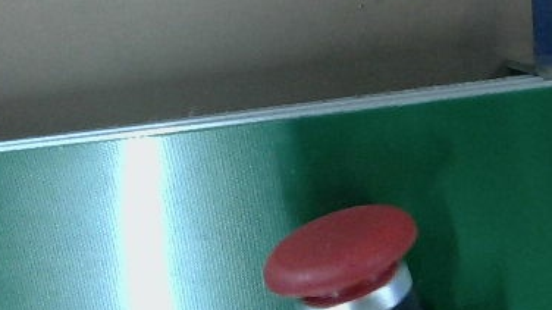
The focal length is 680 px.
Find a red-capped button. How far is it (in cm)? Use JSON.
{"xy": [345, 250], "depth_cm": 16.2}
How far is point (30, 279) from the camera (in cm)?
20.1
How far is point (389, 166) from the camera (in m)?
0.181
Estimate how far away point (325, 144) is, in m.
0.182
